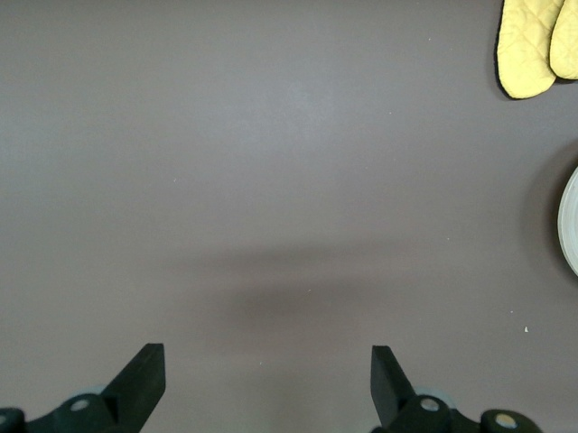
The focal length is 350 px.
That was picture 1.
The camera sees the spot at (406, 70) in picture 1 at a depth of 0.56 m.
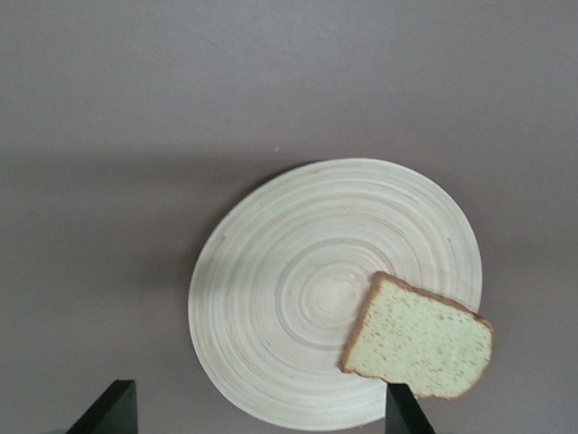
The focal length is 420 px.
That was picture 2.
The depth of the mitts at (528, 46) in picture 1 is 0.55 m.
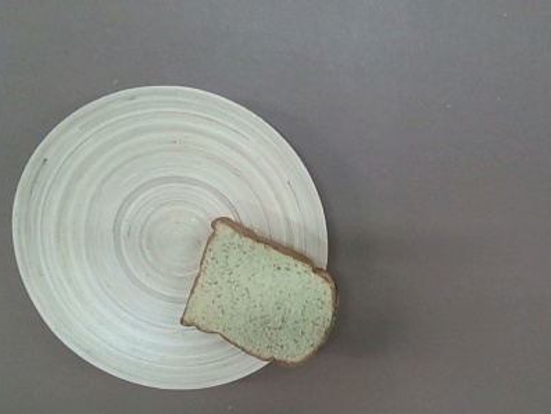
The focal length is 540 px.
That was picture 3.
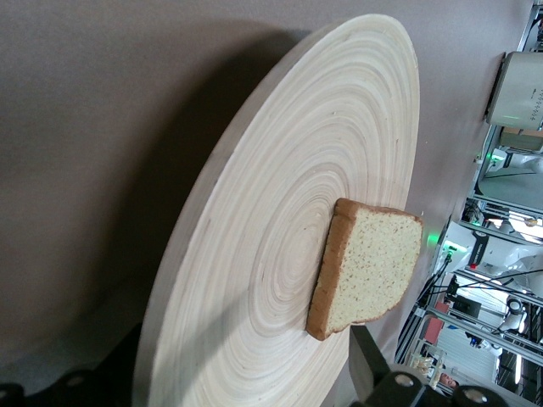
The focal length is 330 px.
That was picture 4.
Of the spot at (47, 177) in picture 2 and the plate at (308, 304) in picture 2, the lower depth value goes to the spot at (47, 177) in picture 2.
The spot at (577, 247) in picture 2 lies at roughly 0.49 m from the camera.
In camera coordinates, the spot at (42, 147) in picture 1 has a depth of 0.58 m.
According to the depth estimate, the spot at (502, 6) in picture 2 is 0.39 m from the camera.
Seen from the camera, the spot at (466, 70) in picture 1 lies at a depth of 0.56 m.
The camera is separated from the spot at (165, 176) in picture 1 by 0.58 m.
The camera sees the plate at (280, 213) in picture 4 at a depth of 0.19 m.
